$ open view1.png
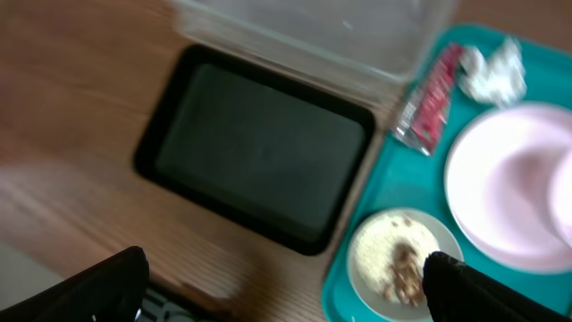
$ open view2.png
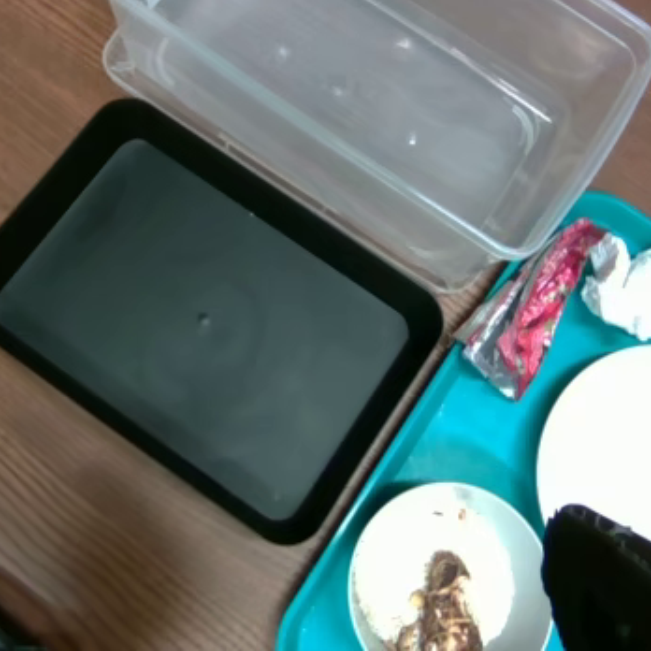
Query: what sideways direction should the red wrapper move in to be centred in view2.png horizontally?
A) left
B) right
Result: A
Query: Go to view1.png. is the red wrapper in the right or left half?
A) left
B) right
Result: B
